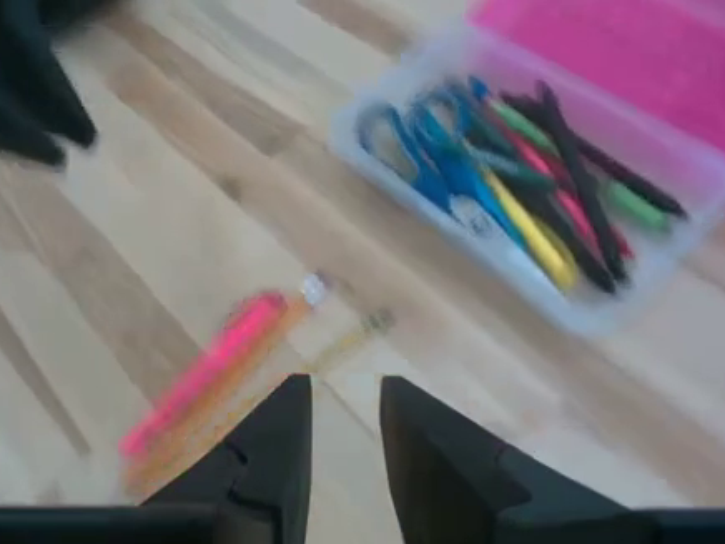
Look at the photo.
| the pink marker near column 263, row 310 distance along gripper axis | 23.3cm |
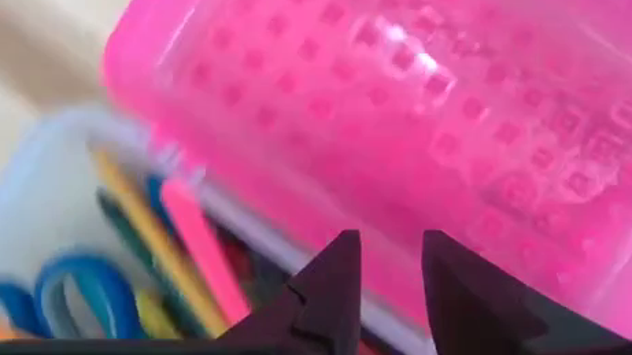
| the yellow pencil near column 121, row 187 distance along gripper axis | 6.3cm |
